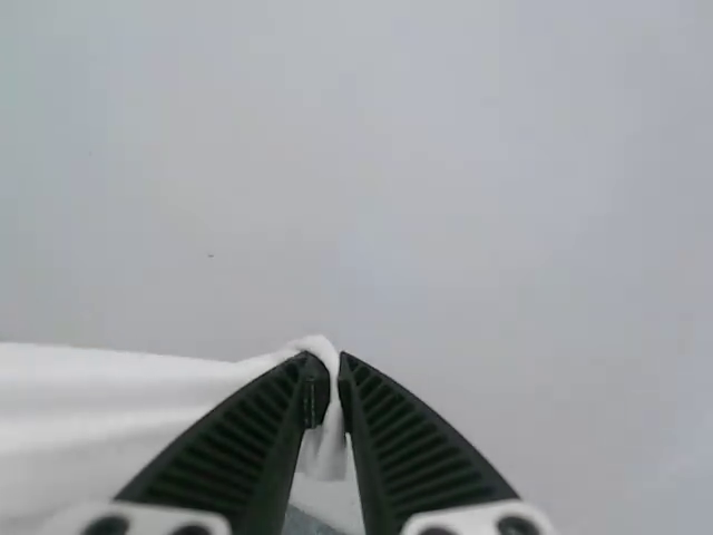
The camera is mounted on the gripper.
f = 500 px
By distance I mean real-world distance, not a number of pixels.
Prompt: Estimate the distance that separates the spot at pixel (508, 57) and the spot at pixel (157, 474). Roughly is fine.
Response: 284 millimetres

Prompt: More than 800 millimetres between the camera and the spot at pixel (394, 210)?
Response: No

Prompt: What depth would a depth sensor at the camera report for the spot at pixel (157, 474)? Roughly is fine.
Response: 82 millimetres

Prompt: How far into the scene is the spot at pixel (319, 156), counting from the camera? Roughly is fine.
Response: 303 millimetres

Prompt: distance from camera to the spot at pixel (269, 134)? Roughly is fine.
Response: 298 millimetres

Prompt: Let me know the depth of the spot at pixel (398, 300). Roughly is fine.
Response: 331 millimetres

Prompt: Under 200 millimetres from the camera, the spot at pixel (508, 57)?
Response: No

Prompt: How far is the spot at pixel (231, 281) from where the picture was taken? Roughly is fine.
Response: 312 millimetres

